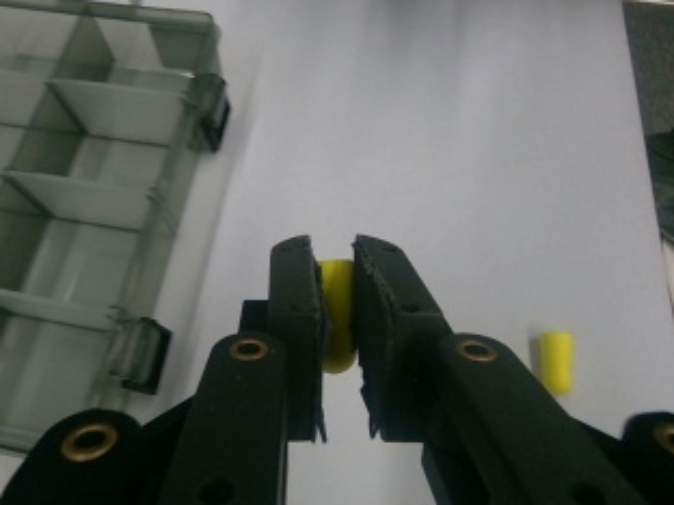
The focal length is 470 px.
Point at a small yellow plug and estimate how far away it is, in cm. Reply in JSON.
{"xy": [335, 316], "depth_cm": 9.4}
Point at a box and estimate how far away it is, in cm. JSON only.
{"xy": [167, 203], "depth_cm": 20.3}
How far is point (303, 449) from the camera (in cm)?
18.9
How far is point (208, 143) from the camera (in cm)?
23.1
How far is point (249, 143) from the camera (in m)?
0.243
